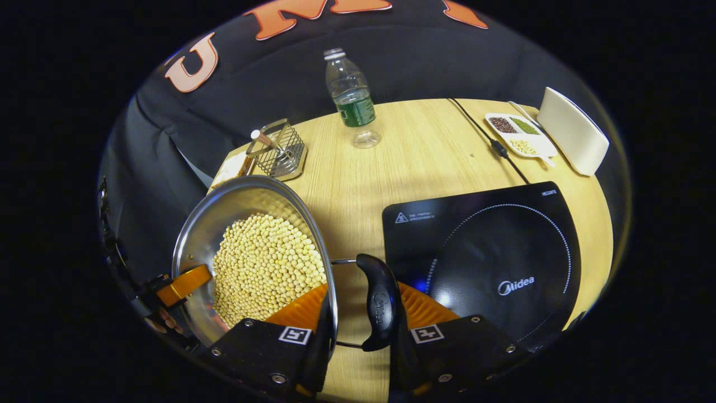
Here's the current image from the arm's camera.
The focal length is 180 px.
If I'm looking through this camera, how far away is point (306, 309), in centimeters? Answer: About 8.7 cm
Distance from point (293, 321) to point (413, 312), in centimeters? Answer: About 6.8 cm
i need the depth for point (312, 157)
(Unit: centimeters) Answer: About 31.4 cm
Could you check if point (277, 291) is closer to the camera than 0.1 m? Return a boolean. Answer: False
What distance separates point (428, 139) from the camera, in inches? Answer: About 10.3 in
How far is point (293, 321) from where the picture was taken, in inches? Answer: About 2.9 in
